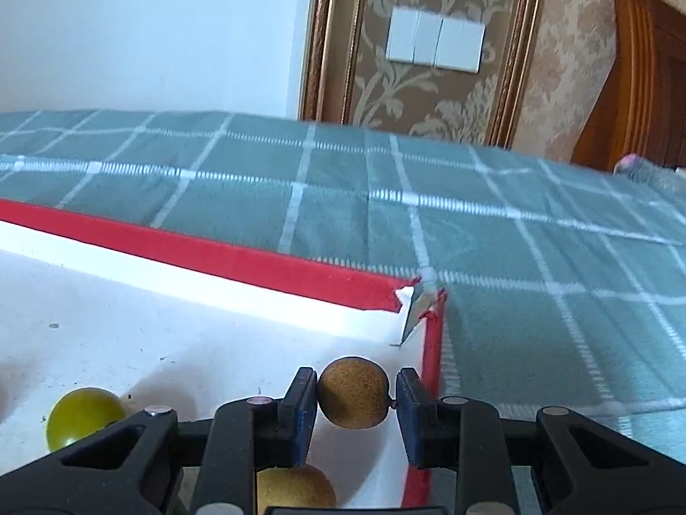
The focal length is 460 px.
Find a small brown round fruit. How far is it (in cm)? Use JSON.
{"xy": [351, 393], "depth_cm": 12.7}
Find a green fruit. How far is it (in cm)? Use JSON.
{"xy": [84, 411], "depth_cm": 12.6}
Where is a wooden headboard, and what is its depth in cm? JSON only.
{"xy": [680, 98], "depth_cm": 81.8}
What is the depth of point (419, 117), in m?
0.751
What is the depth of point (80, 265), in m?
0.221
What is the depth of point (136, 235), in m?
0.213
